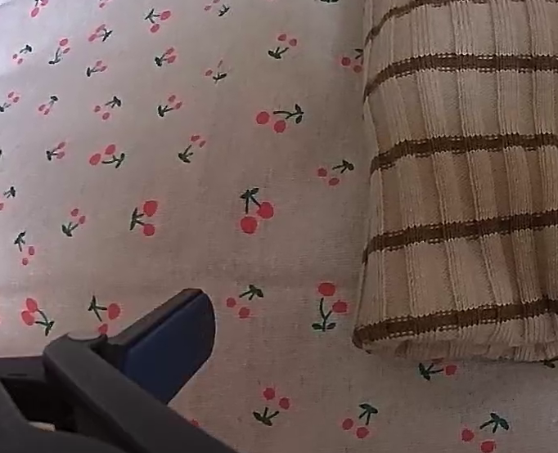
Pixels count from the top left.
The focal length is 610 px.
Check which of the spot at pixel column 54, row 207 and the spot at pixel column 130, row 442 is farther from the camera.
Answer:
The spot at pixel column 54, row 207
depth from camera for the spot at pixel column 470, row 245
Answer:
172 mm
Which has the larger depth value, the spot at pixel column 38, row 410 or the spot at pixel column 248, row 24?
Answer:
The spot at pixel column 248, row 24
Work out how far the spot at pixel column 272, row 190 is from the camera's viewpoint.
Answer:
230 mm
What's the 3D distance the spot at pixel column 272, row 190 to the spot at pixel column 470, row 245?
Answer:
84 mm
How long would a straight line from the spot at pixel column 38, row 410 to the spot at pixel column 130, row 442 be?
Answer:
29 mm
